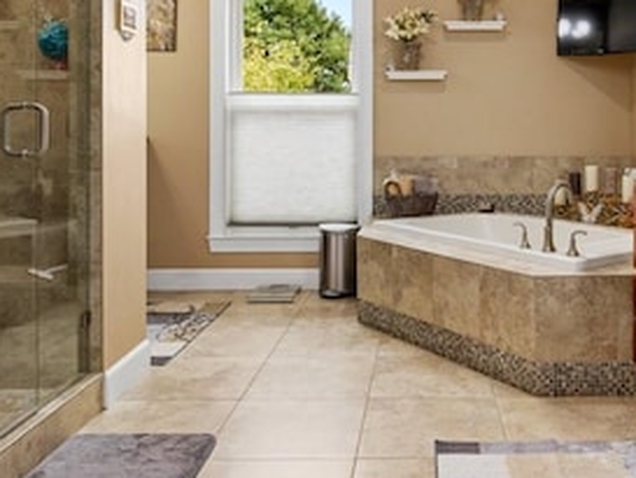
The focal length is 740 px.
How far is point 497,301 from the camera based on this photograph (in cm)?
315

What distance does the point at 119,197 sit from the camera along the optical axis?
3270 mm

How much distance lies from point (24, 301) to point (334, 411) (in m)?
1.22

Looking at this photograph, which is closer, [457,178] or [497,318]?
[497,318]

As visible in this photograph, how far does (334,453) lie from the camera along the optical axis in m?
2.64

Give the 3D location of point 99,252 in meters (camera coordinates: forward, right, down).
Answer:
(3.14, -0.83, 0.03)

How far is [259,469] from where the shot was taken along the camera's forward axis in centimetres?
256

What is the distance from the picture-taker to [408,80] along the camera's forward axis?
4.76 m

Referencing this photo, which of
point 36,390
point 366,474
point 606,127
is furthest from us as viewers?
point 606,127

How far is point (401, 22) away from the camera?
4.61m

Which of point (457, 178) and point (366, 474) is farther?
point (457, 178)

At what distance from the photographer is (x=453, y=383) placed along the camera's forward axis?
3.21 m

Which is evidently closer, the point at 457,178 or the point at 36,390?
the point at 36,390

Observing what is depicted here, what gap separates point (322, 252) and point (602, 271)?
2.18 meters

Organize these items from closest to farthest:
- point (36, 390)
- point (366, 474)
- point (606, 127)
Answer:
1. point (366, 474)
2. point (36, 390)
3. point (606, 127)

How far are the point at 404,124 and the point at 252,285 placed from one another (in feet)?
4.73

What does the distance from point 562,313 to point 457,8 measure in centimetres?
249

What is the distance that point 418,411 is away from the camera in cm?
294

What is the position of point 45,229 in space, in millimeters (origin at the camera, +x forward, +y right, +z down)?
(3055, -1008, -57)

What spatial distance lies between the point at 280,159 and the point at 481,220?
4.61 ft

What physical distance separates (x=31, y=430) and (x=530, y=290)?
5.97ft

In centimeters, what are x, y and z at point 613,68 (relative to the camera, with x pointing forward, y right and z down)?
(458, 195, -111)

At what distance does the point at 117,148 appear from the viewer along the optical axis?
3215mm
